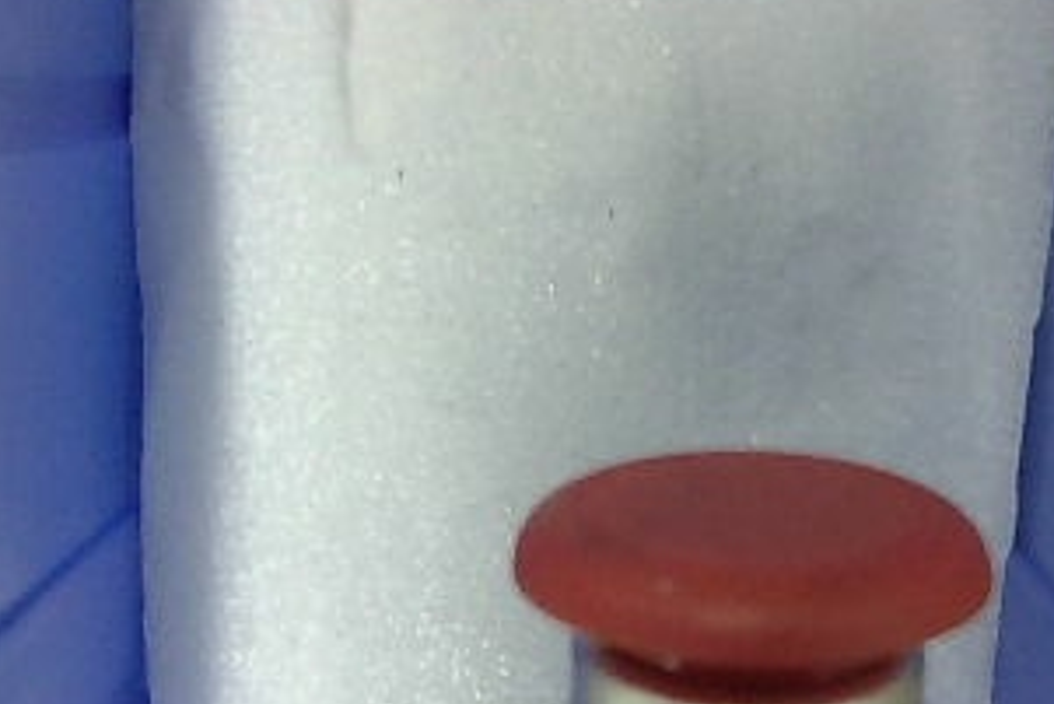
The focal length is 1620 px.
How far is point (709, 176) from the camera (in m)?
0.29
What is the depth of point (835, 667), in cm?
12.2
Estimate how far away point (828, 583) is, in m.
0.12
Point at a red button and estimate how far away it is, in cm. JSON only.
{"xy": [765, 565], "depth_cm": 12.0}
